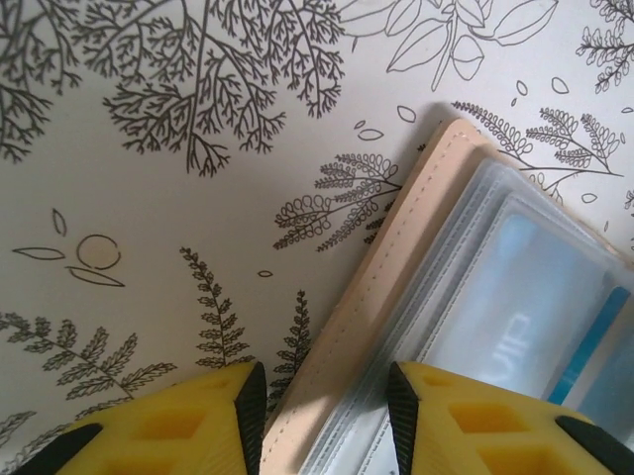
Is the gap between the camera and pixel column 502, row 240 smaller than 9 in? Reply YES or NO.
YES

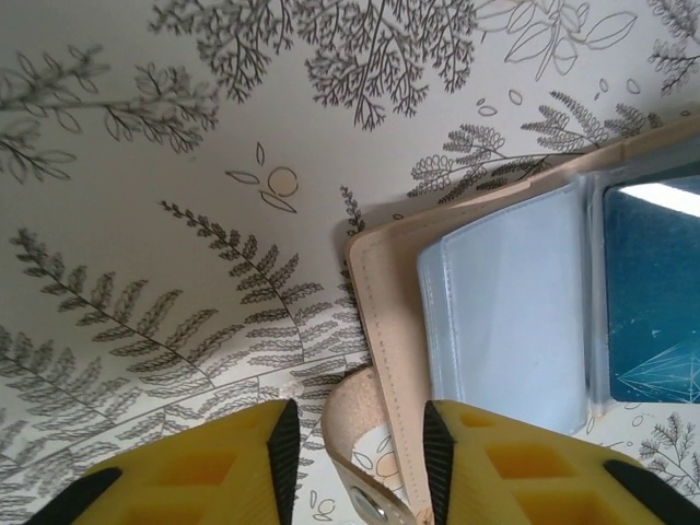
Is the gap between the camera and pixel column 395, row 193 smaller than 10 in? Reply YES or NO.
YES

